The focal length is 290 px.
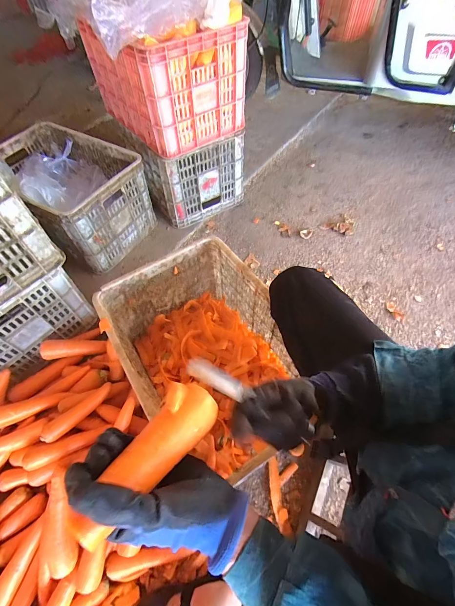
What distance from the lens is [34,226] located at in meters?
0.634

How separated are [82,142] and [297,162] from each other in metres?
0.965

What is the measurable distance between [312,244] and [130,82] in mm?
809

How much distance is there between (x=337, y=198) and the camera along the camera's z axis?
4.202ft

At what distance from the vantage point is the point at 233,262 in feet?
2.394

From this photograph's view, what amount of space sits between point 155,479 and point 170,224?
1.117 m

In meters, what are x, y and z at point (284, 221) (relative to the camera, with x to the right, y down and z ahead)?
(0.241, -0.346, 1.206)

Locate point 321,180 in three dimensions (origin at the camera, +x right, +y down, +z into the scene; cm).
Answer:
(44.8, -58.3, 136.0)

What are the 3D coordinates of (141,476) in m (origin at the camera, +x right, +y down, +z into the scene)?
(-0.076, 0.154, 0.252)

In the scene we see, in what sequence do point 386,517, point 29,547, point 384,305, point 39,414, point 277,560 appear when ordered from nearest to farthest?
point 277,560 → point 386,517 → point 29,547 → point 39,414 → point 384,305

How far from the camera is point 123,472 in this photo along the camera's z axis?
0.249 meters

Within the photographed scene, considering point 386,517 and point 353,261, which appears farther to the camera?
point 353,261

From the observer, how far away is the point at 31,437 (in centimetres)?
69.0

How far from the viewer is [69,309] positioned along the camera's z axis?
846 mm

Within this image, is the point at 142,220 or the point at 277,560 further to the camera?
the point at 142,220

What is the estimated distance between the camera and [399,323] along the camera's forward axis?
918mm

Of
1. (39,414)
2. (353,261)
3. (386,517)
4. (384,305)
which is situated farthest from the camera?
(353,261)

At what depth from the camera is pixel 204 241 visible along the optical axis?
768 millimetres

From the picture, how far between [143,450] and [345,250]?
1.036 meters

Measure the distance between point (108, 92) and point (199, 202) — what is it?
19.93 inches

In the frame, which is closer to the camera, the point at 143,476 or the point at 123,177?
the point at 143,476

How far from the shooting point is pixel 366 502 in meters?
0.338

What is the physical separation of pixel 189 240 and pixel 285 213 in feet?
1.419
